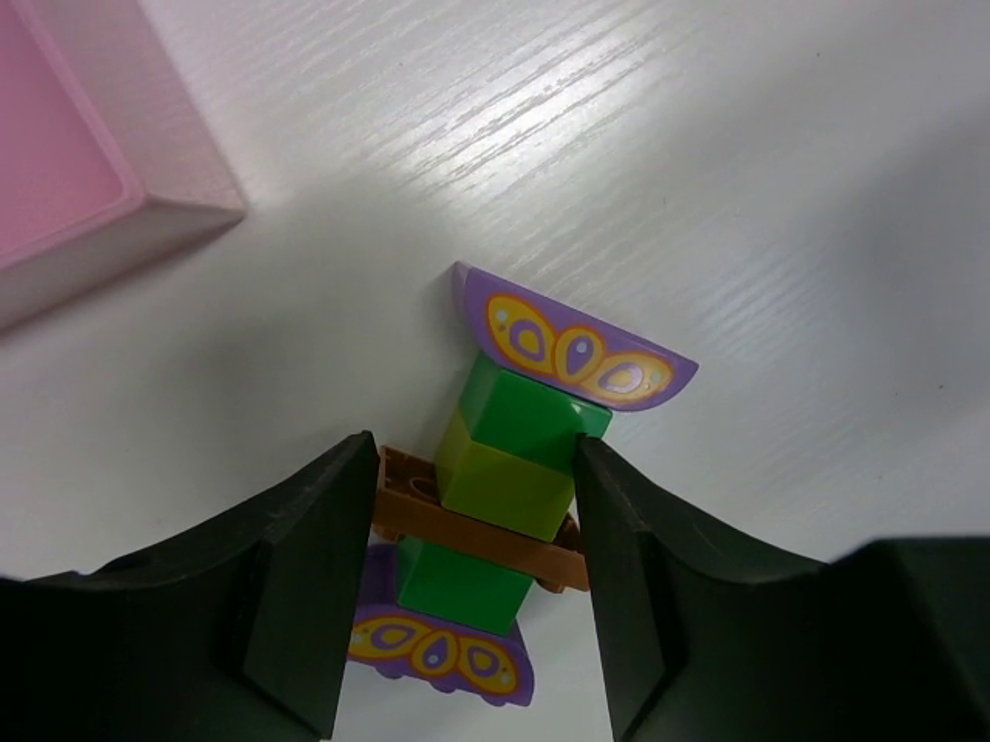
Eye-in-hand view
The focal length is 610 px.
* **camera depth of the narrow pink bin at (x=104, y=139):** 0.083 m
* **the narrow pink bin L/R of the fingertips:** Left
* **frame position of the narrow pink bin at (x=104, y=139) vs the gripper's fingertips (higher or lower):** Higher
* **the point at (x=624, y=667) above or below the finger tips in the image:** Below
